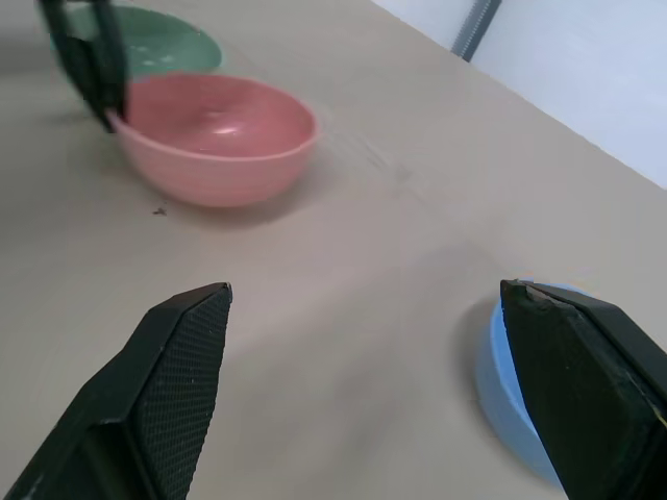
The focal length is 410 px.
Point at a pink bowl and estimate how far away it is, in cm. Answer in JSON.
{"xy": [219, 141], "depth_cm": 34.2}
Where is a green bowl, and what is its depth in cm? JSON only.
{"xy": [161, 42], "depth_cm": 38.2}
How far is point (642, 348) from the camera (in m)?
0.063
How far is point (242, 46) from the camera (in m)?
0.488
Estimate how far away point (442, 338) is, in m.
0.288
